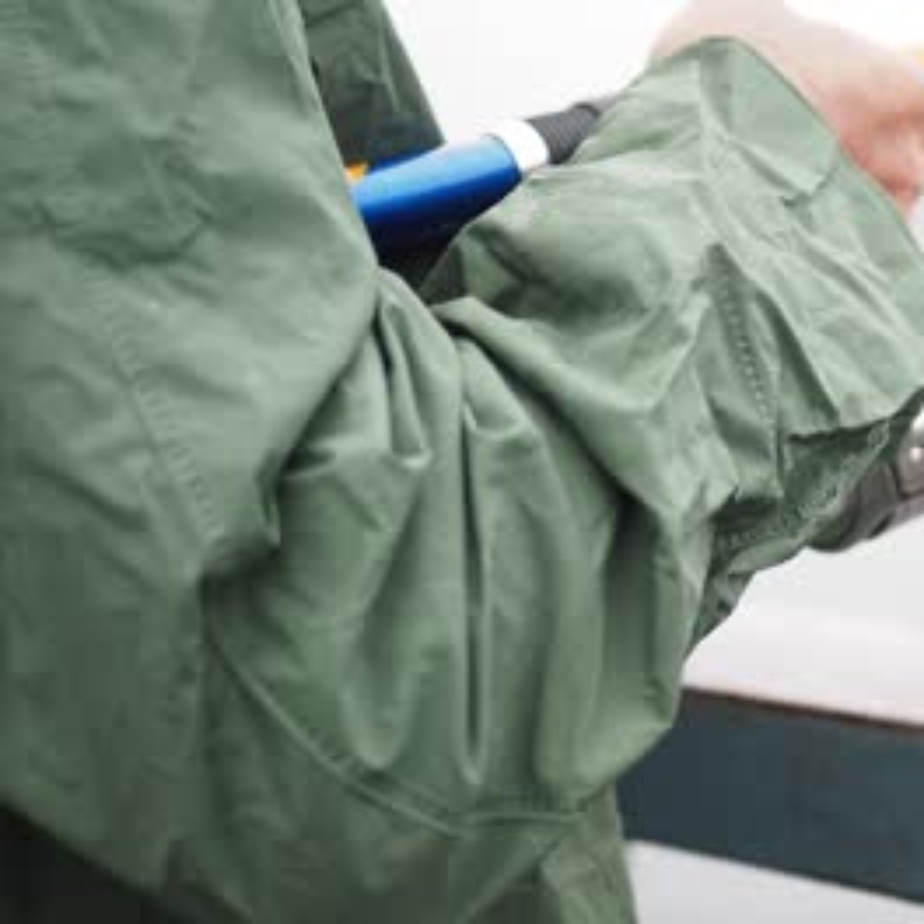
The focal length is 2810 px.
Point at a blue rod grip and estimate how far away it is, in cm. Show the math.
Position in the image: (435, 194)
Edges: (365, 222), (516, 162)
Span in the image = √((516 - 365)² + (222 - 162)²) = 162 px
Actual span ≈ 6.5 cm
Distance = focal length × actual span / span in the image = 2810 × 6.5 / 162 = 112.7 cm
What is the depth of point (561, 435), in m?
0.869
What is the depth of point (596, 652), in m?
0.860
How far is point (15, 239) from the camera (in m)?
0.783
